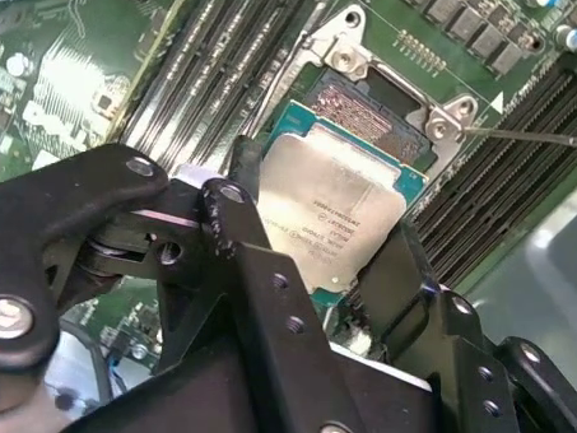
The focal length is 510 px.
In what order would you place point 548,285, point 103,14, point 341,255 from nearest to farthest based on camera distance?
point 341,255 < point 103,14 < point 548,285

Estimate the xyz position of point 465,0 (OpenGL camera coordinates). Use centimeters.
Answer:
(6.3, 7.7, -18.1)

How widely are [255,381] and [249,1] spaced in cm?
14.8

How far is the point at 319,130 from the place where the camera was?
0.134 meters

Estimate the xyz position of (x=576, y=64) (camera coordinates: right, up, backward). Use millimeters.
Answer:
(102, 54, -179)

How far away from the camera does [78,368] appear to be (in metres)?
0.274

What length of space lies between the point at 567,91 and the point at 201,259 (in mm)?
163

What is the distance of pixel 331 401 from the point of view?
6.6 centimetres

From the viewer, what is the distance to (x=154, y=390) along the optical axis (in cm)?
6.4

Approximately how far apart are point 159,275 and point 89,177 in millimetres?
25

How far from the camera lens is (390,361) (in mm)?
121

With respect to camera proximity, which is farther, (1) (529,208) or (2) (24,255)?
(1) (529,208)

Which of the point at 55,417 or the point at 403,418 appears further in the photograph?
the point at 403,418

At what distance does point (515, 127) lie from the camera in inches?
7.83

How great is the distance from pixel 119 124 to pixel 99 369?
11.0 cm

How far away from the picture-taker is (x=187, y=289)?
108 millimetres

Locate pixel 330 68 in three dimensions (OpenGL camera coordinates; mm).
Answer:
(16, 55, -188)

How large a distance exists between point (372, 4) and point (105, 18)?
0.316 feet

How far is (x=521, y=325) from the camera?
20.2 cm

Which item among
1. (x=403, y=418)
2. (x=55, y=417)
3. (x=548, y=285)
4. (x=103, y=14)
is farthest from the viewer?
(x=548, y=285)

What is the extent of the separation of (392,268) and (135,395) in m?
0.090

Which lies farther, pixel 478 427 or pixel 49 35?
pixel 49 35

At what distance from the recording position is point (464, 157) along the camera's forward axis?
0.680 feet
